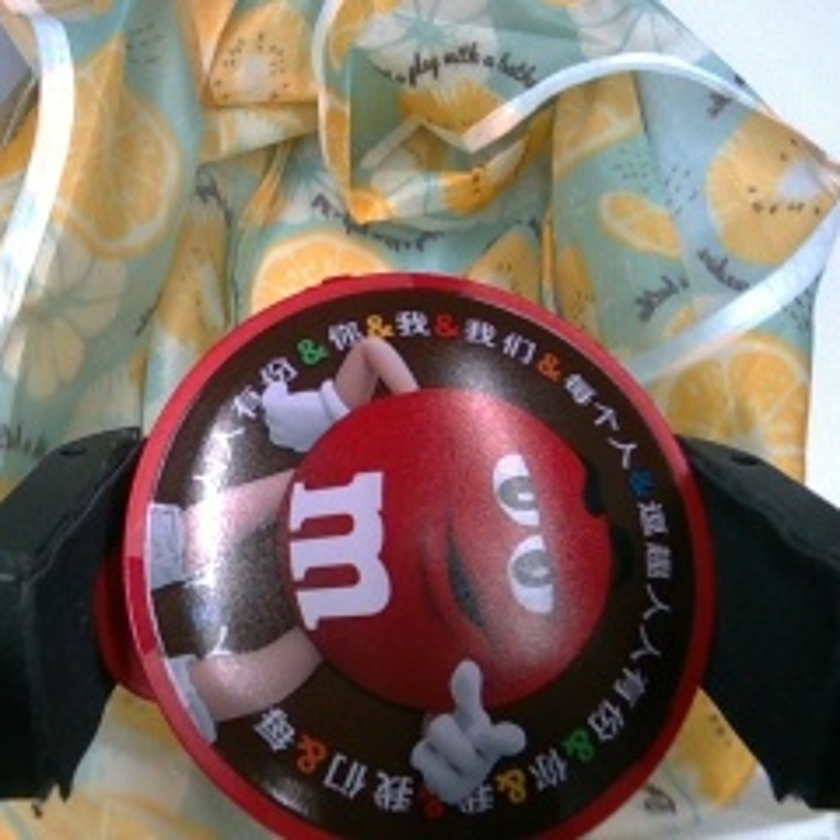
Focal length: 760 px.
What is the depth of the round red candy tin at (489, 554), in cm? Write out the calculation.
Actual size: about 6.2 cm
Endpoints: (127, 554), (708, 554)
Size in pixels = 708 - 127 = 581 px
Depth = focal length * actual size / size in pixels = 760 * 6.2 / 581 = 8.1 cm
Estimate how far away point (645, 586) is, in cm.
8.1
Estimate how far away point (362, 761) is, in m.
0.076
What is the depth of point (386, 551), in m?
0.080
